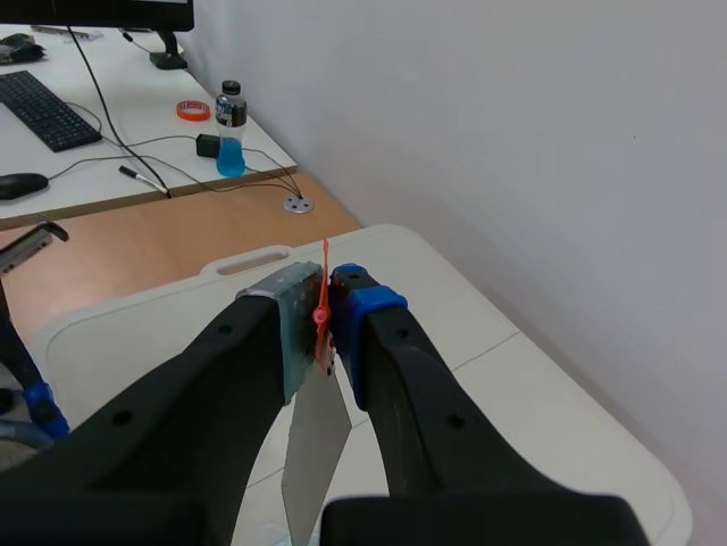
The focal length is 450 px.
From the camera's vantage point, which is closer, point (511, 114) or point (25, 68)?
point (511, 114)

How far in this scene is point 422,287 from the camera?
0.651 metres

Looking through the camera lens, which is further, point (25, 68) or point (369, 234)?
point (25, 68)

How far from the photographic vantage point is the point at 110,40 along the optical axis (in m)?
1.495

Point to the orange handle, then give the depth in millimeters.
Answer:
(323, 311), 124 millimeters

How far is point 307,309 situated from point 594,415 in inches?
21.95

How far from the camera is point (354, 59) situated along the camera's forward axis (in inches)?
35.51

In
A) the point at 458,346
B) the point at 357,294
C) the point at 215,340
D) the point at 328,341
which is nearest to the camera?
the point at 215,340

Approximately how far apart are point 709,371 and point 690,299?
0.325ft

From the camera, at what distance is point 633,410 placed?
674mm

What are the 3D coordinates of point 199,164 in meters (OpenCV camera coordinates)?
(-0.422, -0.261, 1.094)

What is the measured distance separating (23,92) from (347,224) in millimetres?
911

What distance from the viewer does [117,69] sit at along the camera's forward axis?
1358 millimetres

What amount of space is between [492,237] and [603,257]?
0.632 ft

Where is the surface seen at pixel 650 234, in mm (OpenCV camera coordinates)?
(367, -46, 576)

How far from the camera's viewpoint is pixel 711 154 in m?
0.498

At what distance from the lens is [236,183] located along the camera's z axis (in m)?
1.089

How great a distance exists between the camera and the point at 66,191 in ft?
3.041
